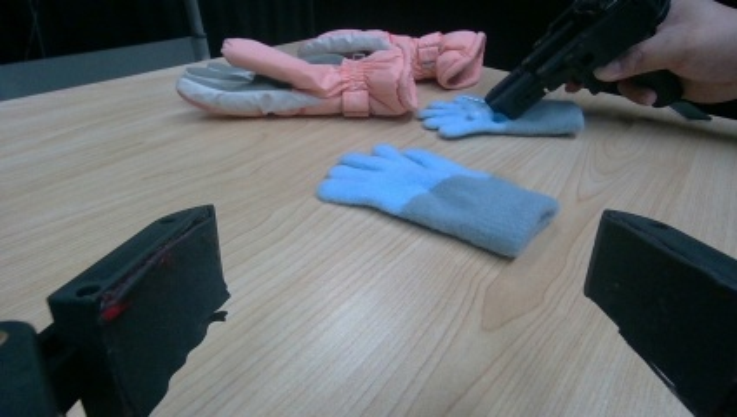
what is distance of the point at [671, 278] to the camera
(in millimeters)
68
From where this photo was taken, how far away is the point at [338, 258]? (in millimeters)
190
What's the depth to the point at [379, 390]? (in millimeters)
134
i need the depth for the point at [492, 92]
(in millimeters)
327
